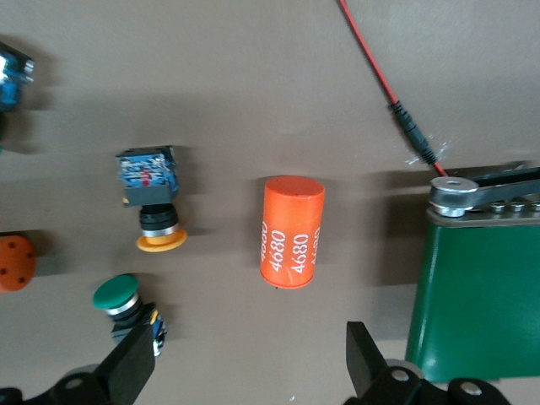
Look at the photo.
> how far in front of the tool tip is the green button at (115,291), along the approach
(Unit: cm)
Estimated 11.5 cm.
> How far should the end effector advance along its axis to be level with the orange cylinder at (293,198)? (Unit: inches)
The orange cylinder at (293,198): 2.9 in.
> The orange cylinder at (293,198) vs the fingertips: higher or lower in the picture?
The orange cylinder at (293,198) is higher in the picture.
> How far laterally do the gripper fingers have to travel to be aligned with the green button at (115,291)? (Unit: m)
Around 0.126 m to the left.
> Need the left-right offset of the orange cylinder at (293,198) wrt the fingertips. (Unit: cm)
My estimate is 2.5 cm to the right.
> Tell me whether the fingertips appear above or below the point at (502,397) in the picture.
In the picture, the fingertips are above the point at (502,397).
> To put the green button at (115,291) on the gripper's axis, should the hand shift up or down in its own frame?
You'd move down.
